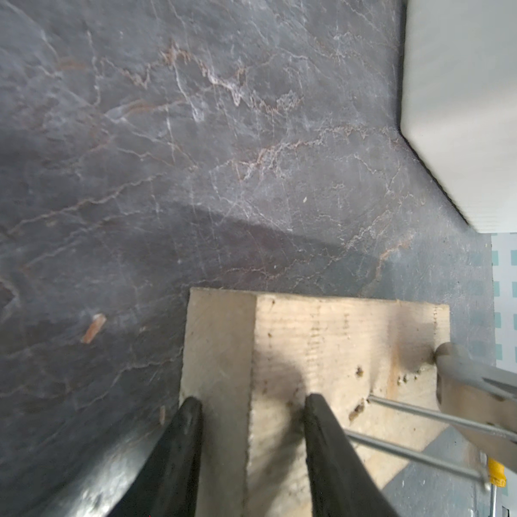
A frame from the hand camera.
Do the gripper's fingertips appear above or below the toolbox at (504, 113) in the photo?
Below.
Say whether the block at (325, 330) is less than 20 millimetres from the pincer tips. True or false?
False.
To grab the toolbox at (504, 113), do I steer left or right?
right
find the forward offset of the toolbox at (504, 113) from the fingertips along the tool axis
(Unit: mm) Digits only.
165
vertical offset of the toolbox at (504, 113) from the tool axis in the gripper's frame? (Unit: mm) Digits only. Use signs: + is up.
77
